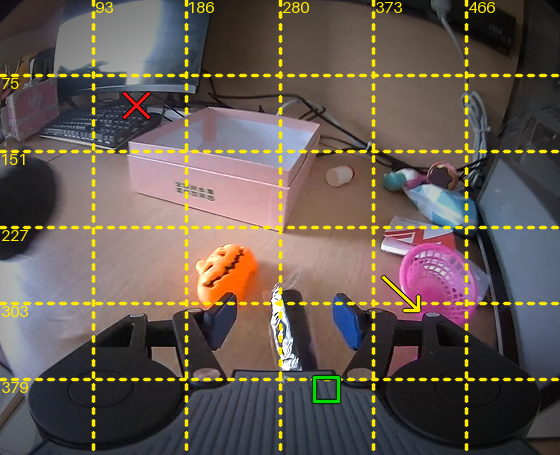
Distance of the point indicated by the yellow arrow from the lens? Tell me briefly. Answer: 18.2 cm or so.
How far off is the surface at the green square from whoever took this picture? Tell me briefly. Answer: Estimated at 5.2 cm.
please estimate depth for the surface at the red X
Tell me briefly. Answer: I'd say 58.2 cm.
